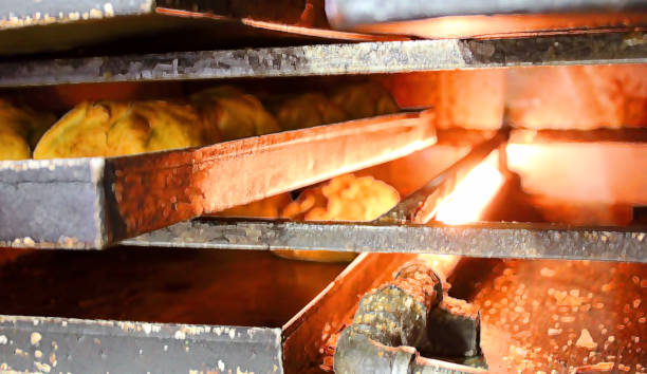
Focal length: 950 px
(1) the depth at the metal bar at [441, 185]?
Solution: 31.1 in
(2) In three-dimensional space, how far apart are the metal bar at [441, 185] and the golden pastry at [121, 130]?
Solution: 10.5 in
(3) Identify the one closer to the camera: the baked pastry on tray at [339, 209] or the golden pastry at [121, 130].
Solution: The golden pastry
